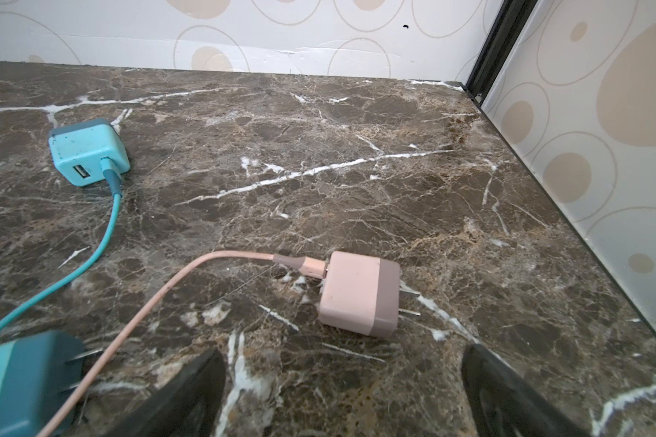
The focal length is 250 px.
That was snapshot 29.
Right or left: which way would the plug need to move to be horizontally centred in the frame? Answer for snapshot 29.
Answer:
Right.
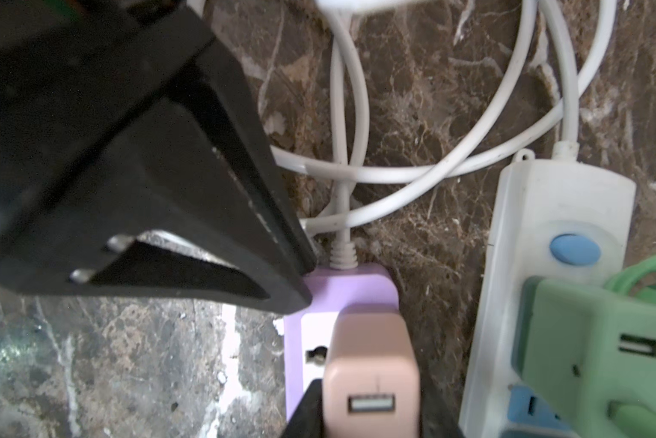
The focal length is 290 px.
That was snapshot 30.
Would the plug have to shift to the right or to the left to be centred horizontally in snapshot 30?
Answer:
Left.
